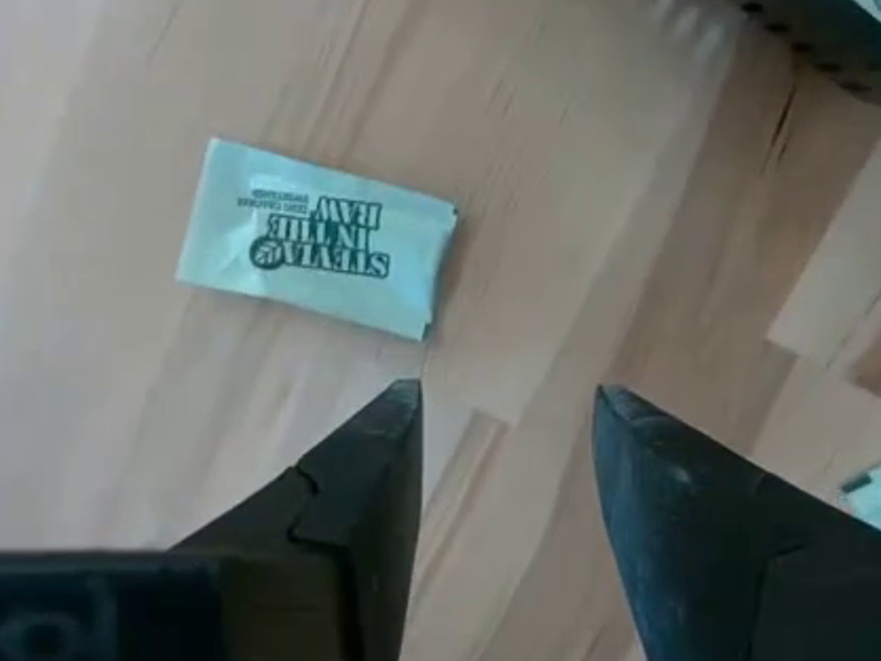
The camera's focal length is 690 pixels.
(1) How far left/right, up/down and in/out from the fingertips is the pale green stevia sachet seen at <315, 239>? Reply in plain English.
Solution: Move 4.4 cm left, 1.3 cm up and 6.3 cm forward.
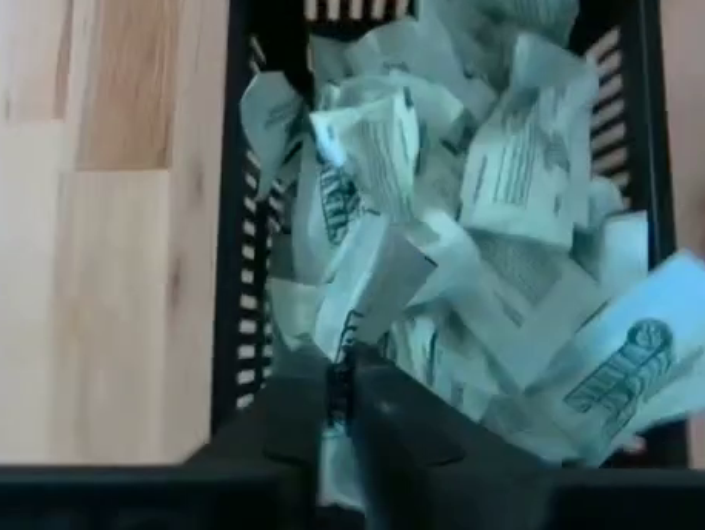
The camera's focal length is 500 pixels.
(2) How far left/right, up/down and in/out from the fingertips is the bin seen at <271, 23>? Reply in plain English.
Solution: Move 1.7 cm left, 7.6 cm up and 6.1 cm forward.
